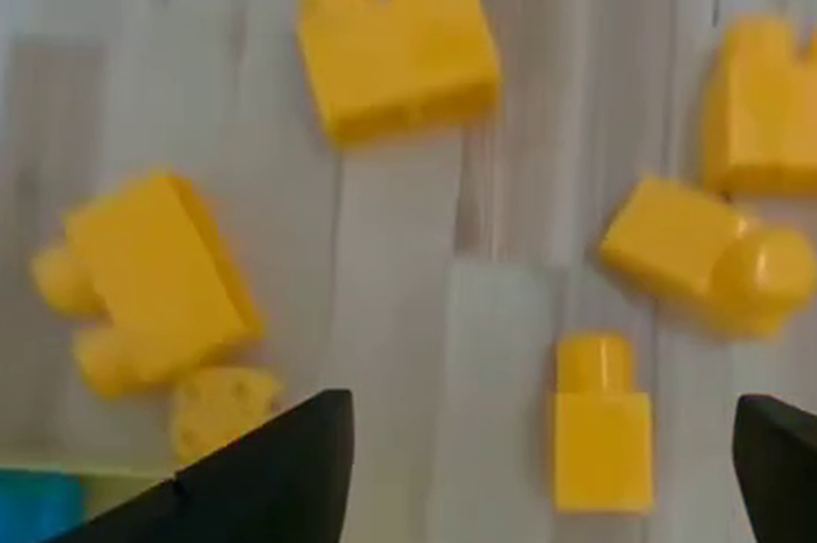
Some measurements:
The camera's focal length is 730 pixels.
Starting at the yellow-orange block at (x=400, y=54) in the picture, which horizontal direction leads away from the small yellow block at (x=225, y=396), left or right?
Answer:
right
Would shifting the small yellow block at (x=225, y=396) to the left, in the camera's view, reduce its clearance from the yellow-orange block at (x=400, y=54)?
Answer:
no
